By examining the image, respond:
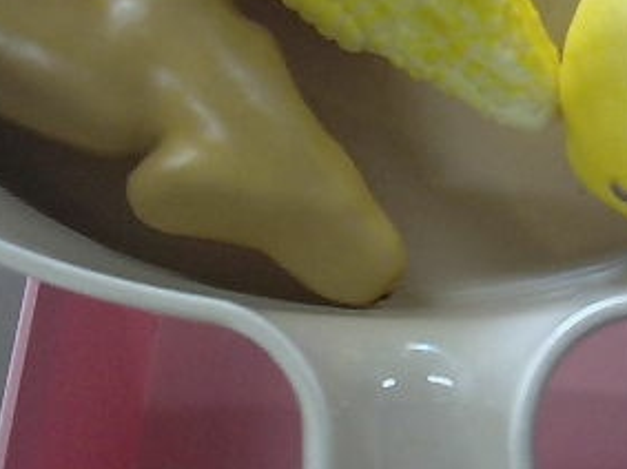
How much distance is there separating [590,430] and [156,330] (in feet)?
0.524

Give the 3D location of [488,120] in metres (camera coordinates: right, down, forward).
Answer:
(0.033, -0.022, 0.197)

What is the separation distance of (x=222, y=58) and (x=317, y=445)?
0.236 ft

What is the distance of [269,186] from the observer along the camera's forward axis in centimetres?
16.5

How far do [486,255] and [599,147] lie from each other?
3.1cm

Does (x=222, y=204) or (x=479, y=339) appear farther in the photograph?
(x=222, y=204)

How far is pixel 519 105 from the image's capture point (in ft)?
0.606

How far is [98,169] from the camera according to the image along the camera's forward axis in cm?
18.7

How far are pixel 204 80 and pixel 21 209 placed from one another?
0.037m

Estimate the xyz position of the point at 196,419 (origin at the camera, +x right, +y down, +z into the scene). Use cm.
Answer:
(-4.2, 6.6, 36.5)

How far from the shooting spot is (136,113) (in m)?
0.171

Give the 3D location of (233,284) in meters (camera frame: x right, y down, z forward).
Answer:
(-0.014, 0.009, 0.183)

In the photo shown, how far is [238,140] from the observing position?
166 mm

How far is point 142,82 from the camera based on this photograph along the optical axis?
0.557ft

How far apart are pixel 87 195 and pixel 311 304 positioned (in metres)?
0.045

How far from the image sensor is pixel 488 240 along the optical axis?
192 mm

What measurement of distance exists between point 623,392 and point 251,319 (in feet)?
0.843

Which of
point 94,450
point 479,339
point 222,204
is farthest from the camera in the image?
point 94,450

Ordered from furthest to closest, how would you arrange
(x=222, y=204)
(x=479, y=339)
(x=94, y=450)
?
(x=94, y=450)
(x=222, y=204)
(x=479, y=339)

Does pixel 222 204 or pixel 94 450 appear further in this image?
pixel 94 450

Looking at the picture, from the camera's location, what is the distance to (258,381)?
36.9cm

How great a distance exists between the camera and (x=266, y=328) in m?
0.135
